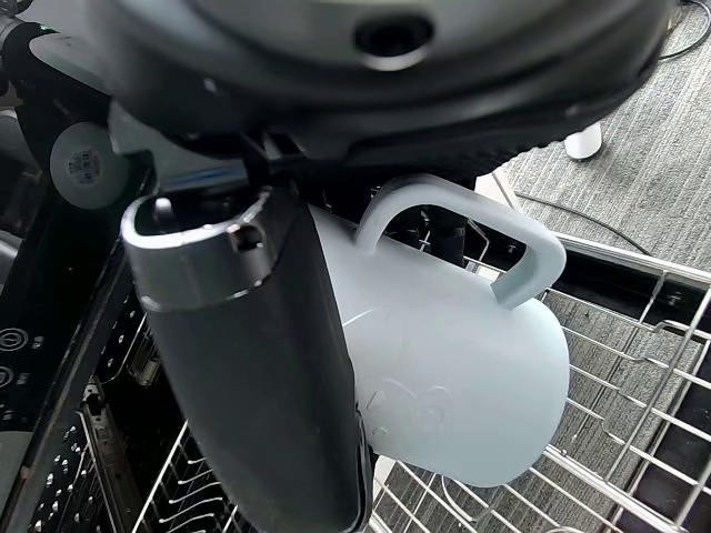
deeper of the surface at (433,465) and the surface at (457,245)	surface at (457,245)
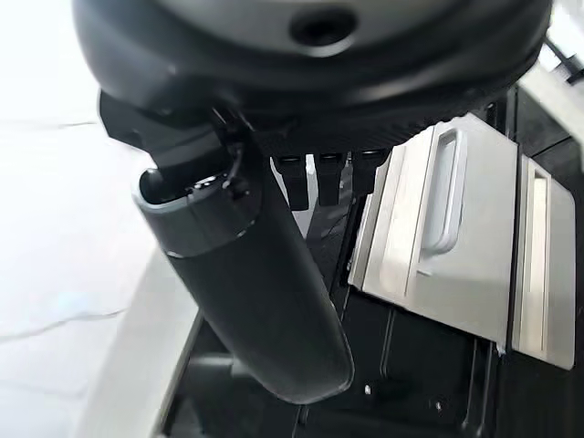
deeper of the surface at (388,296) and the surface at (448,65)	surface at (388,296)
